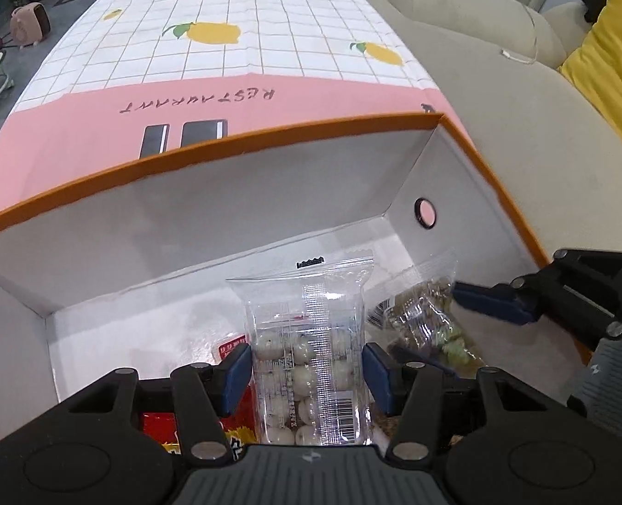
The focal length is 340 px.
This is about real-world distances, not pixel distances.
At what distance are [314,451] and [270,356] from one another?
0.290 feet

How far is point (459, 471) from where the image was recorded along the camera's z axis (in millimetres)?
49

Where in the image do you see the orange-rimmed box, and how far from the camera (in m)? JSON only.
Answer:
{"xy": [199, 148], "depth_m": 0.142}

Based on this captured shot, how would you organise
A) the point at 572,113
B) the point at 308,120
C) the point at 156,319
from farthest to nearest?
the point at 572,113 > the point at 308,120 > the point at 156,319

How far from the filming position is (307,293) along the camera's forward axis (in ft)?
0.520

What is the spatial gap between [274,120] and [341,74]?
133 mm

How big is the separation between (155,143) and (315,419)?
27.3 centimetres

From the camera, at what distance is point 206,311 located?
0.221 m

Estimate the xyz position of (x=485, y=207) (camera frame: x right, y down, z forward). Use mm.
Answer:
(102, -27, 182)

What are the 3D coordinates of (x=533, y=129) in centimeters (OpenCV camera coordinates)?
(34.7, -19.7, 43.1)

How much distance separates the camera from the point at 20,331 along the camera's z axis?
153 millimetres

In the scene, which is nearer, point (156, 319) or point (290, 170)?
point (290, 170)

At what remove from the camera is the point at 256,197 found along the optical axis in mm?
192

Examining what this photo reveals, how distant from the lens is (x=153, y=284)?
0.728 ft

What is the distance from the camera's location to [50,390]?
0.166 m

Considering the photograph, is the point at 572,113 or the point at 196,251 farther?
the point at 572,113

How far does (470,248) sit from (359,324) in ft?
0.336

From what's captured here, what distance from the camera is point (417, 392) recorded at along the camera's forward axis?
0.083 metres
